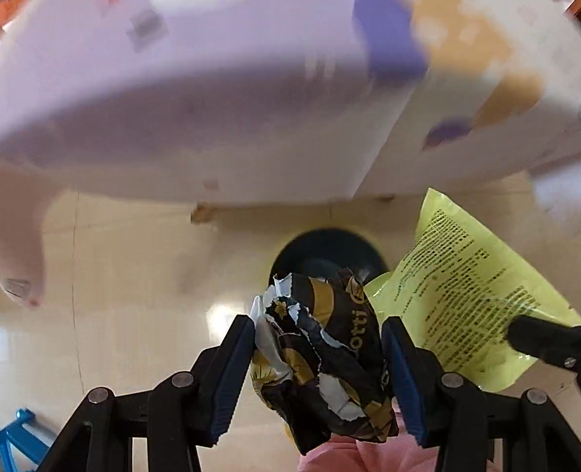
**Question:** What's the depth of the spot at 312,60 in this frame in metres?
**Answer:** ~0.123 m.

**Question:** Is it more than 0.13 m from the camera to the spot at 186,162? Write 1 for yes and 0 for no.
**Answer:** 1

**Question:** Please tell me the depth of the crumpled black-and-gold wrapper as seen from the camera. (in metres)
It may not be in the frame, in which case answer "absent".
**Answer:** ~0.102 m.

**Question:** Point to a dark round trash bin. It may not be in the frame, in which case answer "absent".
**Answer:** 328,247

